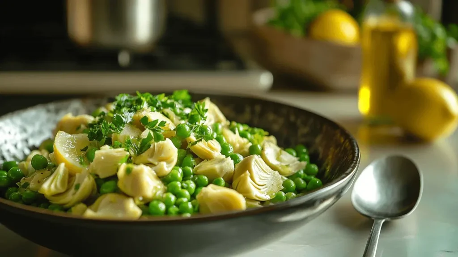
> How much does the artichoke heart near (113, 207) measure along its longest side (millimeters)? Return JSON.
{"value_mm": 37}
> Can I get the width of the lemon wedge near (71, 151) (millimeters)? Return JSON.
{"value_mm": 30}
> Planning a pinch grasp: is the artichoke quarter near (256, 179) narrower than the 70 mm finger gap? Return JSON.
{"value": true}
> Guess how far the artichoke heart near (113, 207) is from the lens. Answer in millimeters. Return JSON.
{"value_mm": 511}
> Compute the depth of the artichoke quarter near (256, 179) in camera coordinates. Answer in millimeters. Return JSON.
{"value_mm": 562}
